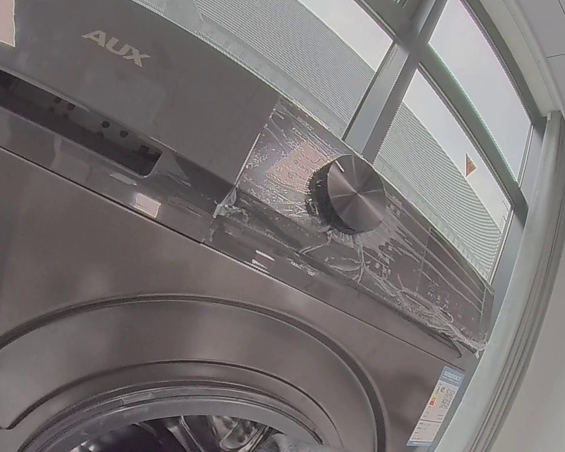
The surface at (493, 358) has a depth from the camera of 1421 mm.
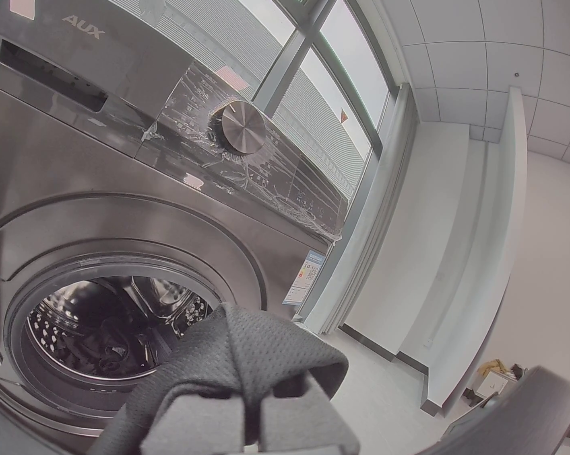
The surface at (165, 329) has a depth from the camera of 494 mm.
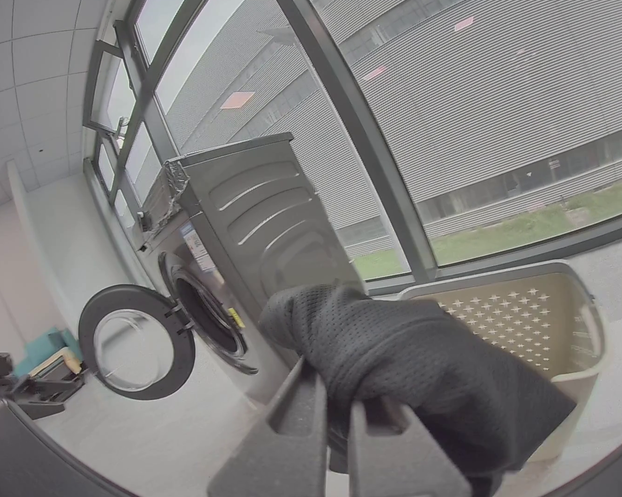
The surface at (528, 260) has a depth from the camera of 723 mm.
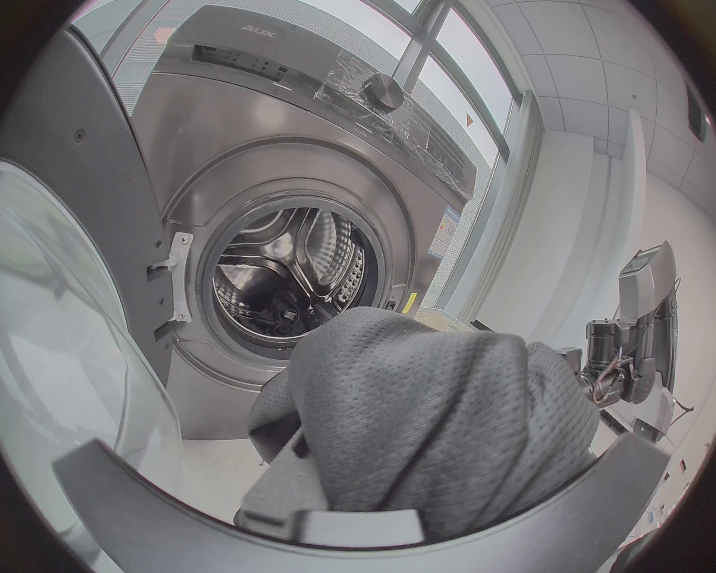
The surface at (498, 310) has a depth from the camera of 2010 mm.
